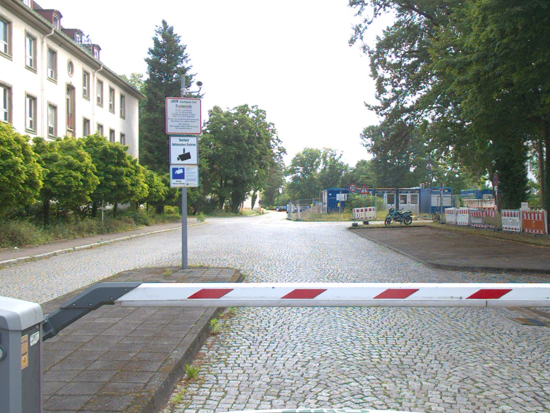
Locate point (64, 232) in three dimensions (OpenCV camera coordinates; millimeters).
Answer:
(-9715, 1151, 26045)

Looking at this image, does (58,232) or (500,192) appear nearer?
(58,232)

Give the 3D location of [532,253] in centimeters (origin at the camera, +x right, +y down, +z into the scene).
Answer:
(827, 145, 1752)

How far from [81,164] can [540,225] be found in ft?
67.8

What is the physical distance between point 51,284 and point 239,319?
216 inches

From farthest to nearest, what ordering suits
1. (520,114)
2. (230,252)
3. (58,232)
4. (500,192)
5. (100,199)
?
(500,192)
(100,199)
(58,232)
(520,114)
(230,252)

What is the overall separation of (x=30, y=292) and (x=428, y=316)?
7.11m

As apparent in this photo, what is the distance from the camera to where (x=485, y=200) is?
49.5 m

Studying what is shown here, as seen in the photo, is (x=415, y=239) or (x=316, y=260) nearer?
(x=316, y=260)

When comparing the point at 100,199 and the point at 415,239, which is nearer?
the point at 415,239

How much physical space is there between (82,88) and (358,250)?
28939 mm

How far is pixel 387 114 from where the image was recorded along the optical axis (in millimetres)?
39484

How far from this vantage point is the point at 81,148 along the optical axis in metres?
26.4

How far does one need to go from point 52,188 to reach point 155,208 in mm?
27243

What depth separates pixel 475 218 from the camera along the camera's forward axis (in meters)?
32.7

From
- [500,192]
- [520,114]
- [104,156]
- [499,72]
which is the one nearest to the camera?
[499,72]

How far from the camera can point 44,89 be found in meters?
34.9

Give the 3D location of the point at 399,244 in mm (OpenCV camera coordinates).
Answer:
(5322, 1535, 23584)

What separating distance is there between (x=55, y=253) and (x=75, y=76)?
23489mm

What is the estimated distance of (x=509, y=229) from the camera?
27.5m

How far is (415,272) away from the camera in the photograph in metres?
13.9

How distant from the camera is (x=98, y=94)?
1790 inches

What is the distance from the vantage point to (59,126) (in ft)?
123
